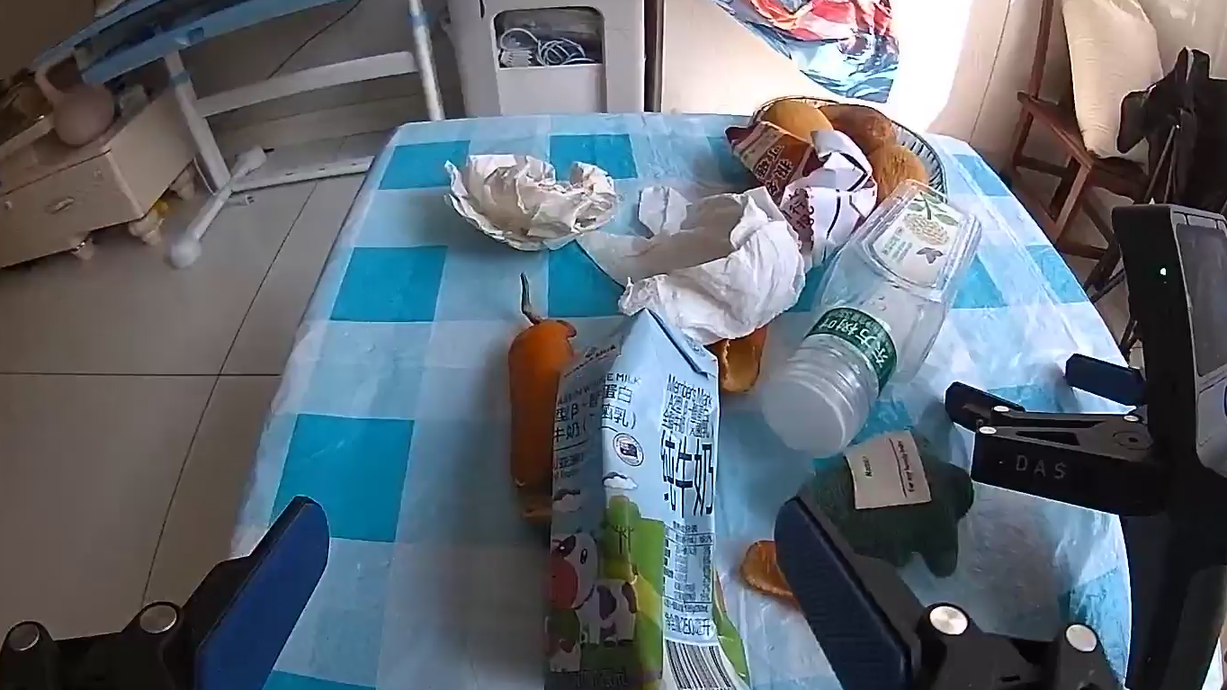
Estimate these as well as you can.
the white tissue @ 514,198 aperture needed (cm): 9
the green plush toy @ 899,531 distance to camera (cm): 16
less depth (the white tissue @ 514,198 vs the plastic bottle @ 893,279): plastic bottle
